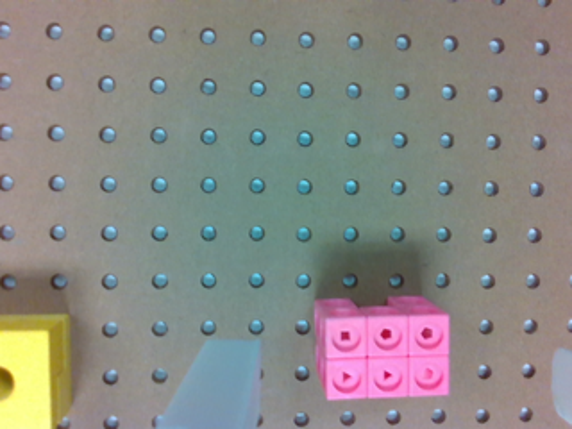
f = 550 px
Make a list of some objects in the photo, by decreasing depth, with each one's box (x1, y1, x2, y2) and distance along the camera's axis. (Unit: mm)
pink toy block: [315, 299, 358, 338], 286 mm
pink toy block: [409, 356, 449, 397], 266 mm
pink toy block: [368, 358, 409, 399], 262 mm
pink toy block: [406, 306, 450, 356], 262 mm
pink toy block: [322, 358, 368, 400], 260 mm
pink toy block: [361, 306, 409, 358], 259 mm
pink toy block: [316, 307, 366, 359], 258 mm
yellow block: [0, 315, 72, 429], 255 mm

